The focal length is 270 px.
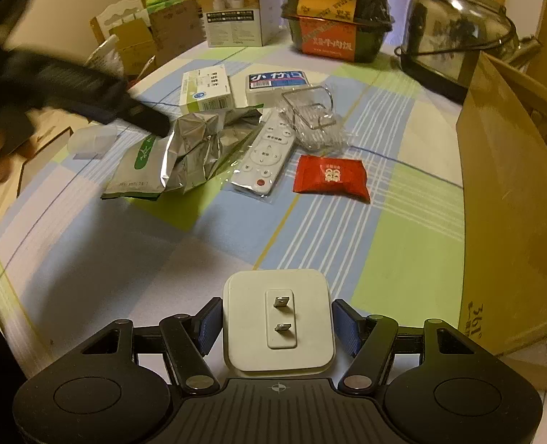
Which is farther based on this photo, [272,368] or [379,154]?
[379,154]

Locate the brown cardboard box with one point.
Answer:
[513,222]

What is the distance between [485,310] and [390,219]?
0.384ft

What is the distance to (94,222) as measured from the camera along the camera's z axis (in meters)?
0.241

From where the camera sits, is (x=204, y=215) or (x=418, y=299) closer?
(x=418, y=299)

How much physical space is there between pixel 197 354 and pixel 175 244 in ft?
0.537

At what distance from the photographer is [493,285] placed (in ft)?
0.424

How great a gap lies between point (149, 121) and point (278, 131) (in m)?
0.157

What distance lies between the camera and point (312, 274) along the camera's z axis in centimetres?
13.0

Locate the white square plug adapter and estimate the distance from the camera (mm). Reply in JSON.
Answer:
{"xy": [277, 321], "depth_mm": 115}

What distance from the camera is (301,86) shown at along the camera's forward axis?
314 millimetres

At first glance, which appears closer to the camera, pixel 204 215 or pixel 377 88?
pixel 204 215

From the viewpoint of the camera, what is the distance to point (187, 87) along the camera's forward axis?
0.349 meters

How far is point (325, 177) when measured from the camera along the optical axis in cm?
23.6

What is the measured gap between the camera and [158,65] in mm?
979

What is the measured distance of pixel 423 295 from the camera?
18.0 cm

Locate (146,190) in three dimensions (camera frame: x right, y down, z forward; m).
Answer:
(-0.099, -0.026, 0.193)

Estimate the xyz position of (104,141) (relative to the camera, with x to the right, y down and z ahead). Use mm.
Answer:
(-234, -115, 311)

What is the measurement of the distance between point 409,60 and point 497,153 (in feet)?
1.070
